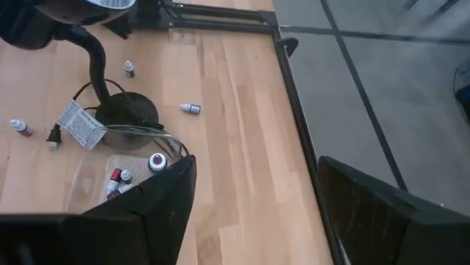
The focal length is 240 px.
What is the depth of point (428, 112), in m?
2.091
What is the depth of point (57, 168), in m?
0.455
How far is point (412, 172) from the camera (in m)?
1.778
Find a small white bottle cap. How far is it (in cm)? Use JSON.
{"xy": [157, 161], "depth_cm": 40.8}
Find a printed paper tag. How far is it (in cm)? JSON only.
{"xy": [76, 121], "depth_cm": 45.9}
